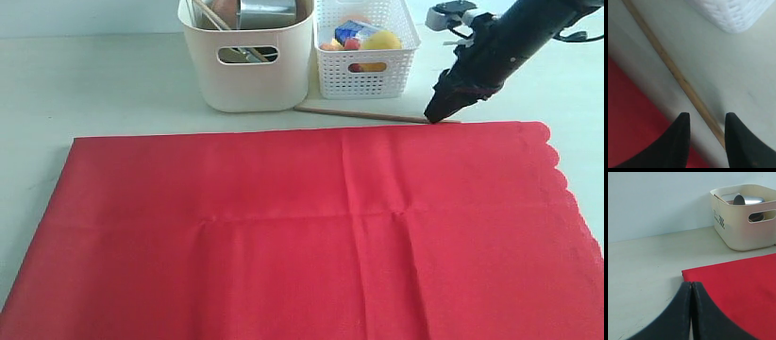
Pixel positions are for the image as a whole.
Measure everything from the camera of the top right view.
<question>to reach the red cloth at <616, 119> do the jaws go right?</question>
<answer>no</answer>
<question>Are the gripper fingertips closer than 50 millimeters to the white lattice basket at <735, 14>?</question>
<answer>no</answer>
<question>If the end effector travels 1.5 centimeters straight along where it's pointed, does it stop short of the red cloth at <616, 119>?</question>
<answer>yes</answer>
